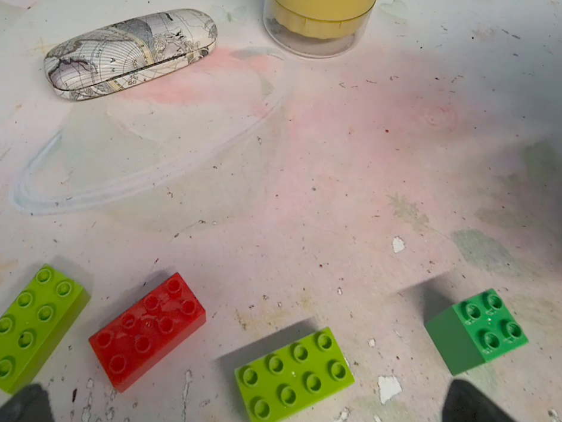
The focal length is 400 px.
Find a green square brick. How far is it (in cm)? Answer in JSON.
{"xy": [474, 331], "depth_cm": 23.4}
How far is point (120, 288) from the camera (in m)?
0.27
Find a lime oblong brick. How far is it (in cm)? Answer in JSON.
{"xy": [13, 351], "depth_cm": 23.2}
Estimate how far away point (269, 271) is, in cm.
28.4
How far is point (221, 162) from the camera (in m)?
0.33
